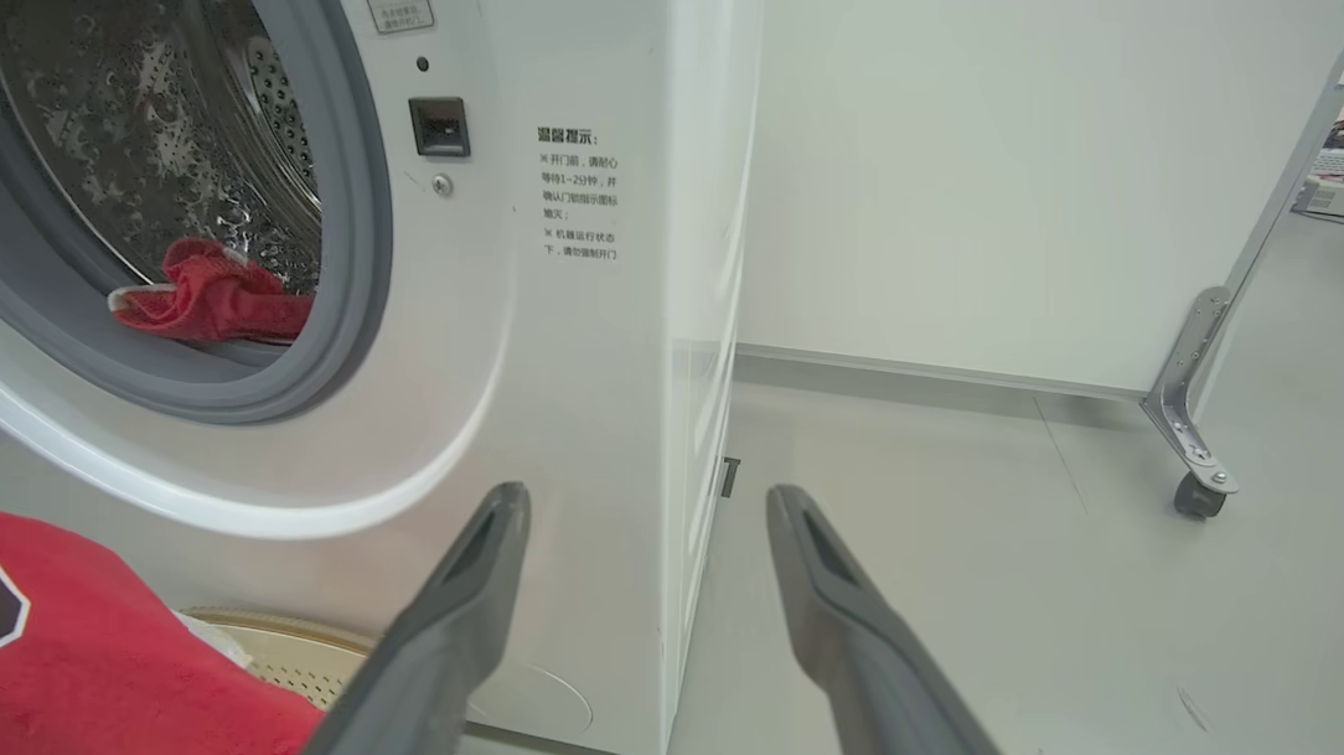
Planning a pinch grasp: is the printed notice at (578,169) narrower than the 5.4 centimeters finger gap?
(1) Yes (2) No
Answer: 1
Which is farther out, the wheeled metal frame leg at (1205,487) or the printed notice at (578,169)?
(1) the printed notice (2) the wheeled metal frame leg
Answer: 2
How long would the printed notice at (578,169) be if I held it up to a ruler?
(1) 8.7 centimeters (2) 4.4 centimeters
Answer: 2
